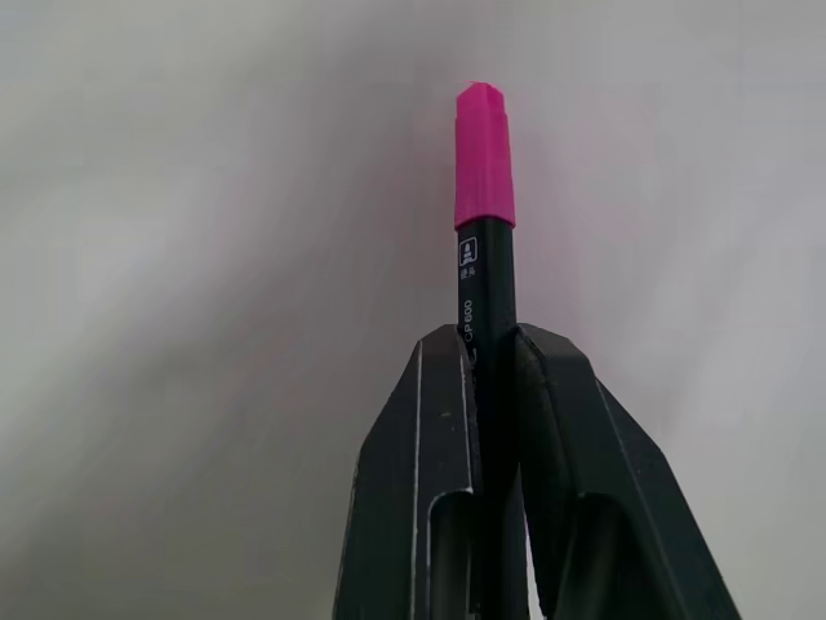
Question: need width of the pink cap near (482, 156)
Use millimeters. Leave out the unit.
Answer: 11

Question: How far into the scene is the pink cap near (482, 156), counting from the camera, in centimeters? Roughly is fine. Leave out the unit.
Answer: 10

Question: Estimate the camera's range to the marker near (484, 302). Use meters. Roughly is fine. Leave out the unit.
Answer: 0.09

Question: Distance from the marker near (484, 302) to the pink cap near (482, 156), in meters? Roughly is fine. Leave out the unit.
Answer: 0.03

